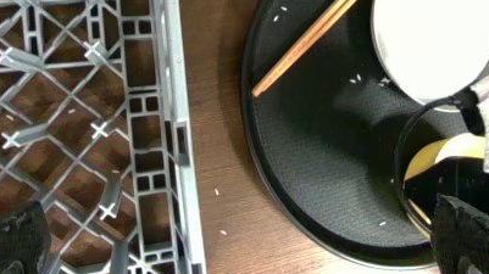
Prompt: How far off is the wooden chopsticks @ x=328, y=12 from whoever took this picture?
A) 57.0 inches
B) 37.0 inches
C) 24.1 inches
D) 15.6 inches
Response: D

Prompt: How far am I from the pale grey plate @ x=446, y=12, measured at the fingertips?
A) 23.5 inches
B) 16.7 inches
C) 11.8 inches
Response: B

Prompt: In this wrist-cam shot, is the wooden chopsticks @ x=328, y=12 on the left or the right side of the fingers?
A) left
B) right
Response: B

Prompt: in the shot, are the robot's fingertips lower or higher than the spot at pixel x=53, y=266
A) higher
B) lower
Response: A

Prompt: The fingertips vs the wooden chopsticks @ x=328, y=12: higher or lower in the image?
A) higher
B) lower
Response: B

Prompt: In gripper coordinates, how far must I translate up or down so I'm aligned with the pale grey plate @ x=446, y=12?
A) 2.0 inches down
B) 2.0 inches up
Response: A

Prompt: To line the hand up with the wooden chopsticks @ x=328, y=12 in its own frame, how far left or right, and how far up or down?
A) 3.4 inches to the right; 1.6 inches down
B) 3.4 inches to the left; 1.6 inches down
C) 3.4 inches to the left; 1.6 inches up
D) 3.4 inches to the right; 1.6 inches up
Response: A

